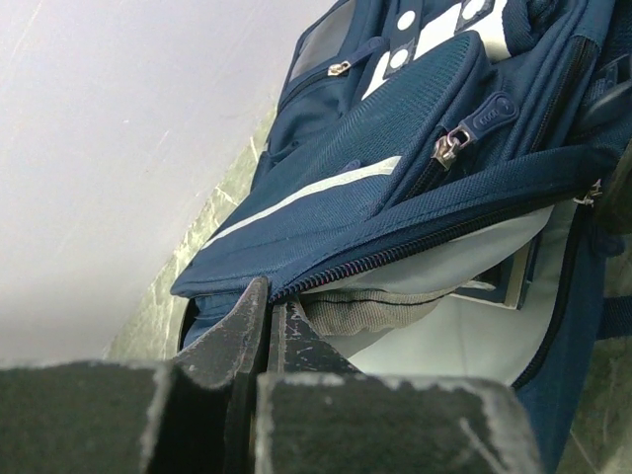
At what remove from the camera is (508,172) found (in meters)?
0.148

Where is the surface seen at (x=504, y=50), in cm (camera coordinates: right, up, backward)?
(8.8, 8.7, -20.4)

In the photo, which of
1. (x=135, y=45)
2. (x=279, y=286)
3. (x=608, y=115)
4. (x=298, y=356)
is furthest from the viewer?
(x=135, y=45)

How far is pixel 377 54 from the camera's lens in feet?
0.986

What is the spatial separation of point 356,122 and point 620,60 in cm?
11.3

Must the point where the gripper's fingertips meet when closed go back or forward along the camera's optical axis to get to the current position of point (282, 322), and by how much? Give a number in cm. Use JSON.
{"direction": "back", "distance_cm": 4.8}

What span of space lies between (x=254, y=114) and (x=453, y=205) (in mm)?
522

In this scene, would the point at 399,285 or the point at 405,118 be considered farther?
the point at 405,118

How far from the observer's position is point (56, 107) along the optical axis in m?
0.493

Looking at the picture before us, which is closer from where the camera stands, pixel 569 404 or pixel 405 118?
pixel 405 118

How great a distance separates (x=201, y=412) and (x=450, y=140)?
147 millimetres

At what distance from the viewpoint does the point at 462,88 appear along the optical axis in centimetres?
17.7

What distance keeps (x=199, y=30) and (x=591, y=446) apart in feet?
1.828

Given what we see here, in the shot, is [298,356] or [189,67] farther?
[189,67]

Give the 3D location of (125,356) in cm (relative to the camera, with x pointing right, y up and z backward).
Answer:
(-29.8, -18.8, -64.8)

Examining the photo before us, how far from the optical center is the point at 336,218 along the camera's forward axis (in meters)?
0.167

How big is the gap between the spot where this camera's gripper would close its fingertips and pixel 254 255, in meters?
0.052

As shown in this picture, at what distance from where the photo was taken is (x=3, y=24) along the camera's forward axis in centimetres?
43.2

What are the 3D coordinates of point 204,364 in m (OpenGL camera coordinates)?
(-0.020, -0.023, -0.075)

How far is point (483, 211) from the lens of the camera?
0.470 ft

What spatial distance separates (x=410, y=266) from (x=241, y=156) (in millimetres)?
516

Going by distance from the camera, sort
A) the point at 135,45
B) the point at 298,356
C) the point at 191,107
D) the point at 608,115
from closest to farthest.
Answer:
the point at 298,356 → the point at 608,115 → the point at 135,45 → the point at 191,107

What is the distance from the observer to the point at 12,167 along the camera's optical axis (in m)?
0.502

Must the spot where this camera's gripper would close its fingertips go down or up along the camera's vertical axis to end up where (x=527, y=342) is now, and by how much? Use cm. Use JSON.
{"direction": "down", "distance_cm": 3.3}

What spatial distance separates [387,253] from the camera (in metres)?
0.136

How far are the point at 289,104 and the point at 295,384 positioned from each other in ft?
1.123

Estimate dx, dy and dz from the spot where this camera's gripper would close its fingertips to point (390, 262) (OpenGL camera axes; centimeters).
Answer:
(3.8, 1.0, 1.1)
